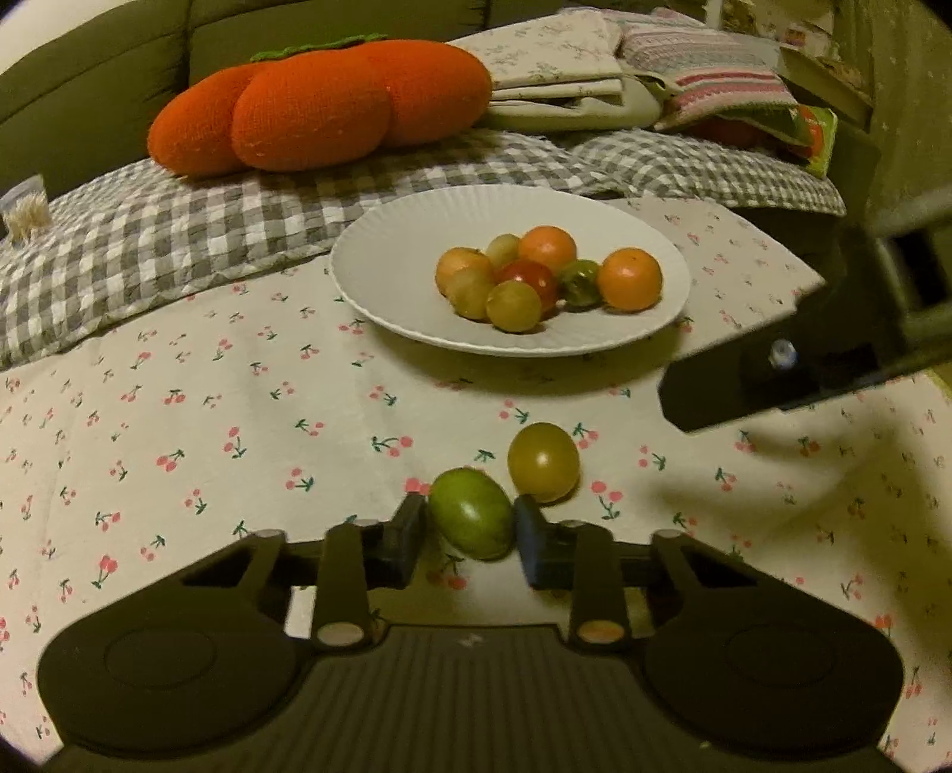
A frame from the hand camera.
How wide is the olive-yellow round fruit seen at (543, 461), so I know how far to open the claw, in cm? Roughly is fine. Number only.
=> 3
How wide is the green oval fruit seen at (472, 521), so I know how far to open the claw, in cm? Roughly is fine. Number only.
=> 4
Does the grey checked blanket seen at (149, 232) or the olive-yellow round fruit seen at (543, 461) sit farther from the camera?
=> grey checked blanket
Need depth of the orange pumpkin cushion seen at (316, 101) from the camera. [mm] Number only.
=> 257
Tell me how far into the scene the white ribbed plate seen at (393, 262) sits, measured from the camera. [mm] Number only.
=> 262
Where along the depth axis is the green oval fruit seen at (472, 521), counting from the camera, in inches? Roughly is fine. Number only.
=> 6
